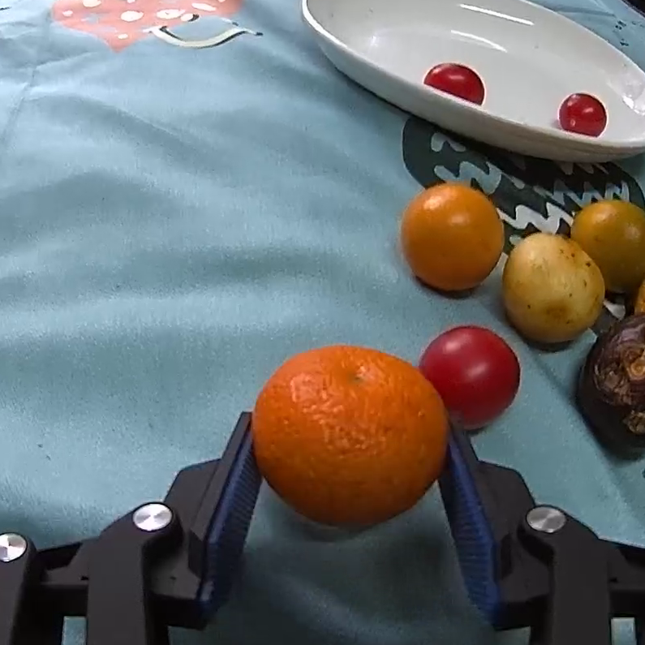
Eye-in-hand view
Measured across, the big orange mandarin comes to 43 millimetres.
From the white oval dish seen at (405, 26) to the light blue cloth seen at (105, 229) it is 277 millimetres.
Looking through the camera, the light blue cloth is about 175 millimetres away.
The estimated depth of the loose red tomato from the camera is 134 millimetres.
